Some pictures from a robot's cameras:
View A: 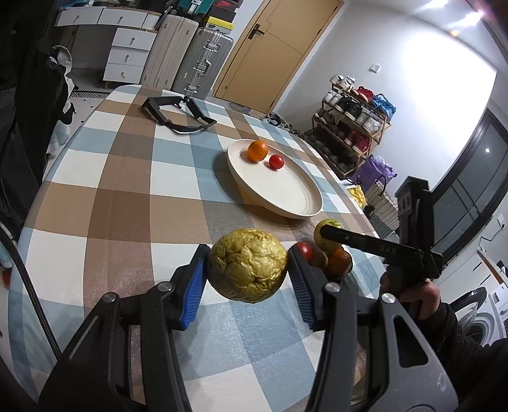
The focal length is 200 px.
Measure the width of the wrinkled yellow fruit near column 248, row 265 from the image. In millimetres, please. 41 millimetres
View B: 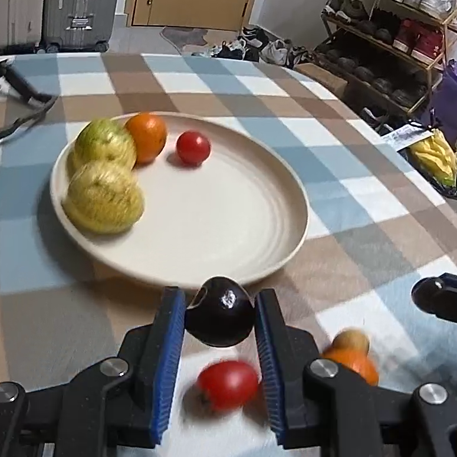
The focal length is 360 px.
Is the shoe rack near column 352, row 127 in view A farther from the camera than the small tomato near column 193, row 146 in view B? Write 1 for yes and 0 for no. 1
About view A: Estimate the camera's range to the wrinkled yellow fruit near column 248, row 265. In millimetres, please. 92 millimetres
